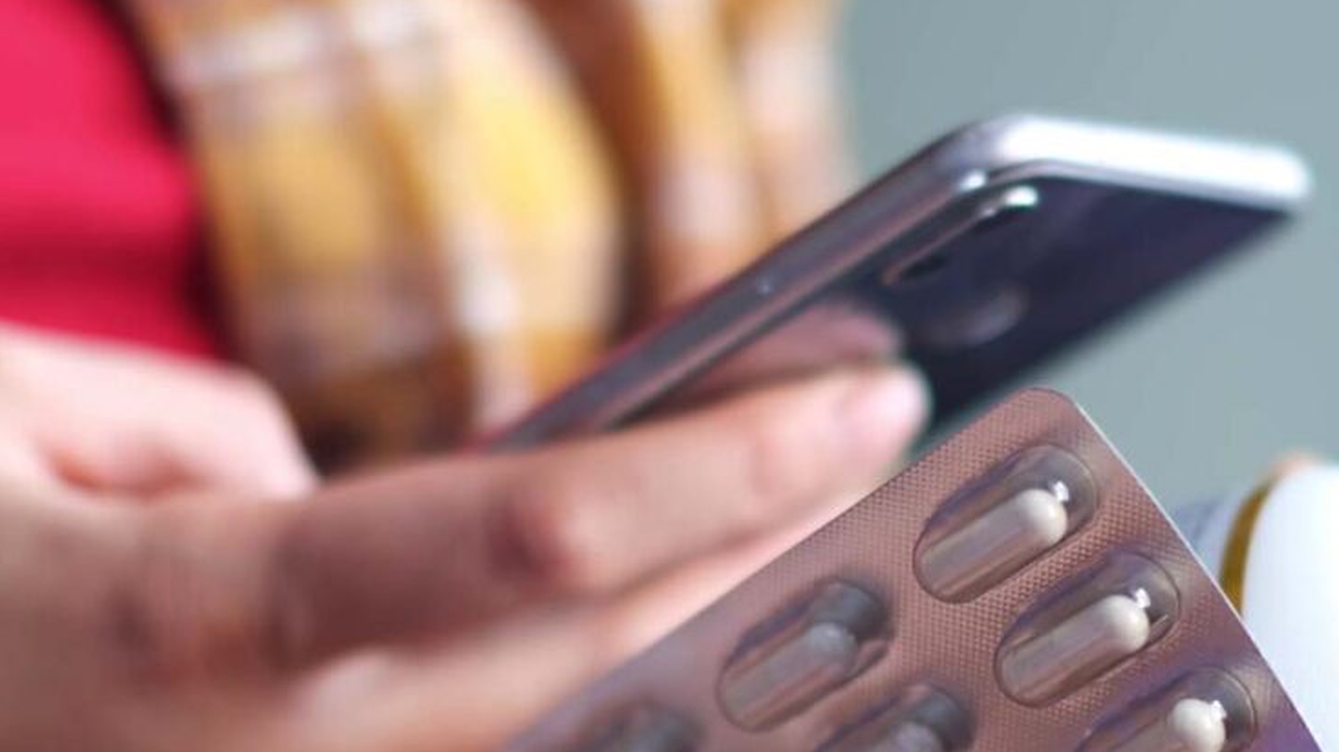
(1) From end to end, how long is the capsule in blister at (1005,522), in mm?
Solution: 20 mm
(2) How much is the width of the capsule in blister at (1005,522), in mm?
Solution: 9 mm
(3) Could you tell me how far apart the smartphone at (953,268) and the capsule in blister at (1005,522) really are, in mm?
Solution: 66 mm
